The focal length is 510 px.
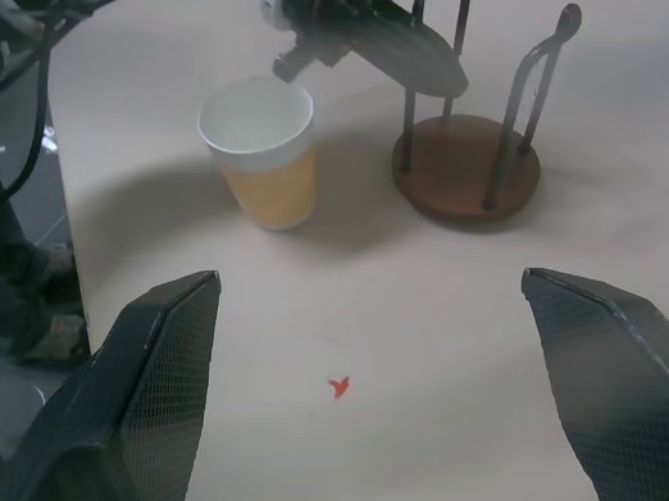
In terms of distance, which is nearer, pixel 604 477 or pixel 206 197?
pixel 604 477

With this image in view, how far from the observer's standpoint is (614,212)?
1.108 ft

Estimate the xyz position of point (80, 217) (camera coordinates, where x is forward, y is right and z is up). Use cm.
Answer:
(37.7, -19.2, 2.5)

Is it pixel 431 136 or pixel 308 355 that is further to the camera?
pixel 431 136

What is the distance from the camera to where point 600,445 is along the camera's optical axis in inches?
3.03

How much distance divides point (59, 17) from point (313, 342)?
24.0 cm

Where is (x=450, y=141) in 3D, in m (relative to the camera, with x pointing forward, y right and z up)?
(0.377, 0.086, 0.081)

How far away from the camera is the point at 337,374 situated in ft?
0.947

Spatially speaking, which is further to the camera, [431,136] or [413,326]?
[431,136]

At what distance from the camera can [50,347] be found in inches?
40.21

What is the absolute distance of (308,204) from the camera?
0.349 meters

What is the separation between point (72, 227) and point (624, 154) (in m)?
0.407

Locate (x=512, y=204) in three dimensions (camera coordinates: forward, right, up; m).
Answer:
(0.340, 0.118, 0.031)

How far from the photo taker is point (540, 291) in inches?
3.84

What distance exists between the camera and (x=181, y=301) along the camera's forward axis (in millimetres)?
81

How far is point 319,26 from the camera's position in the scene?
10.77 inches

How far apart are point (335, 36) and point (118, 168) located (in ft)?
0.725

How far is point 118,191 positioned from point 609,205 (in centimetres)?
35.5

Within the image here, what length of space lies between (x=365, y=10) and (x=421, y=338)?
0.605 ft

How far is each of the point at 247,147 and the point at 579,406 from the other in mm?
276

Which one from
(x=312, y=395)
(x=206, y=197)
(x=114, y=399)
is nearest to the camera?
(x=114, y=399)

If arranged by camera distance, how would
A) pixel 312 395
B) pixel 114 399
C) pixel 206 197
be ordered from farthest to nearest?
pixel 206 197 > pixel 312 395 > pixel 114 399

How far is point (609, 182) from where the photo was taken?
1.153 feet
